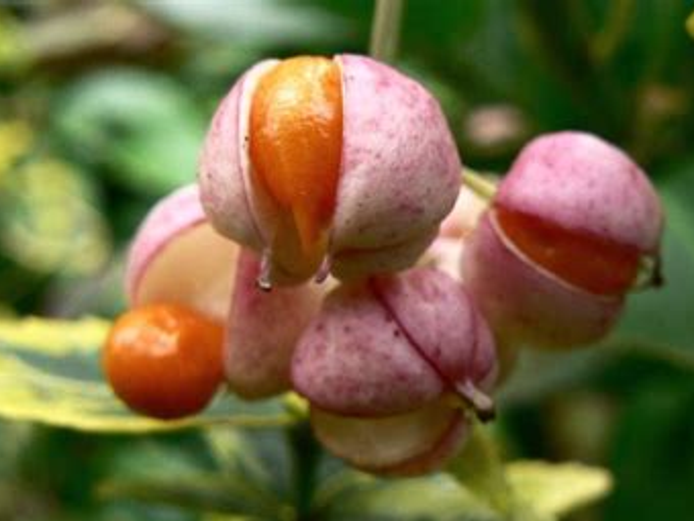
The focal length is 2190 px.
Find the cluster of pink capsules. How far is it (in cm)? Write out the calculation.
Location: (370, 264)
Opposite edges: (129, 289), (660, 231)
Span in pixels = sqrt((660 - 129)**2 + (289 - 231)**2) = 534 px
True span ~ 2.0 cm
Depth = focal length * true span / span in pixels = 2190 * 2.0 / 534 = 8.2 cm
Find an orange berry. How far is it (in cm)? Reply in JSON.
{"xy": [301, 139], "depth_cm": 7.7}
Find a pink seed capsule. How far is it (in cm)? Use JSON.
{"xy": [329, 168], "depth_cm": 7.8}
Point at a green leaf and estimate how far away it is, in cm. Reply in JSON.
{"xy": [37, 376], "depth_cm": 9.7}
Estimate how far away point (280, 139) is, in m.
0.08
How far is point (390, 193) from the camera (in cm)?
7.7
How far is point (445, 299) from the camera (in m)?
0.08
